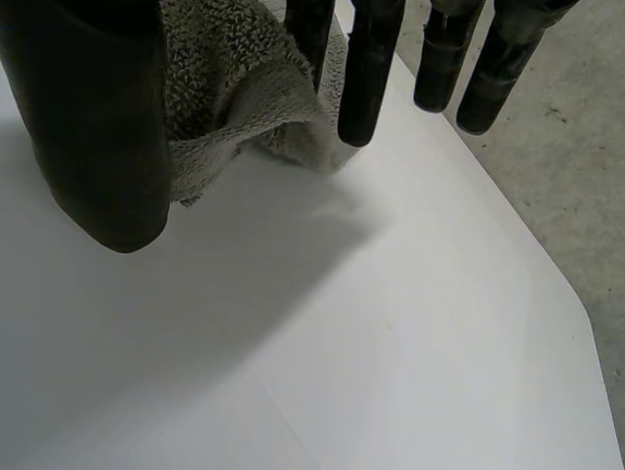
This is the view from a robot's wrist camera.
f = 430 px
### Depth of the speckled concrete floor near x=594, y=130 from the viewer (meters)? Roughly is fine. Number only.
0.52

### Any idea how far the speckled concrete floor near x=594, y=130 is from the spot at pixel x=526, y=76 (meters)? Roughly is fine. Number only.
0.10

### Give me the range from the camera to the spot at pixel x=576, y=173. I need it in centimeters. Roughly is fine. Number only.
54

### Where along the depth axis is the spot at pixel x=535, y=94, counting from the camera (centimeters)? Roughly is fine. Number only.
54

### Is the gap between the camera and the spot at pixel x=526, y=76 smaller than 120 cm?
yes

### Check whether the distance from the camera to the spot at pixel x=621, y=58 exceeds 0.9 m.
no

